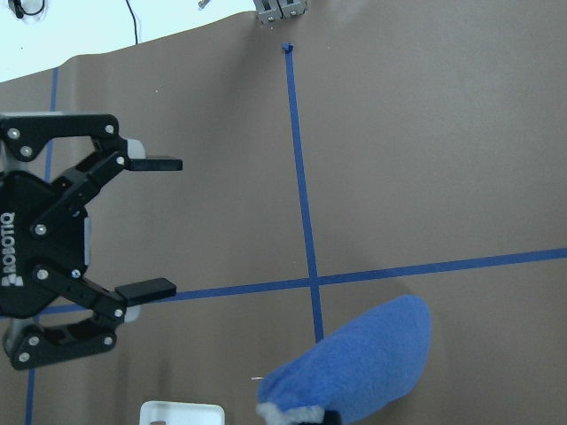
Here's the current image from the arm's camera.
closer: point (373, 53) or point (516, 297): Point (516, 297).
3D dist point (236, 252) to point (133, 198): 18.1 centimeters.
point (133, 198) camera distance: 58.2 centimeters.
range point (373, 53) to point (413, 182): 18.6 centimeters.
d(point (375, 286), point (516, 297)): 14.4 centimeters.
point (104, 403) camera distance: 51.5 centimeters.
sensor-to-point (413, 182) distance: 48.3 centimeters.
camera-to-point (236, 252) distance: 52.0 centimeters.
